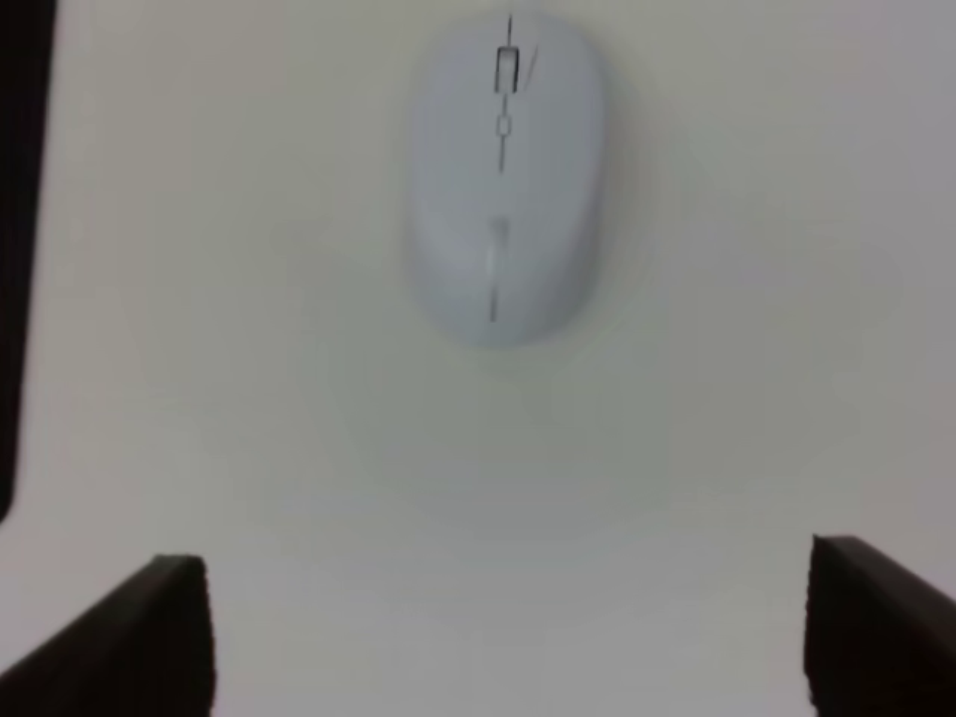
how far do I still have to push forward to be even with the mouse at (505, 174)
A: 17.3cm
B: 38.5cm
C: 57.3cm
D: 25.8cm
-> A
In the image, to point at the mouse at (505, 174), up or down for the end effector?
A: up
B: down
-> A
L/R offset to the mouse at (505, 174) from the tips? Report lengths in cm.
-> 1.0cm to the right
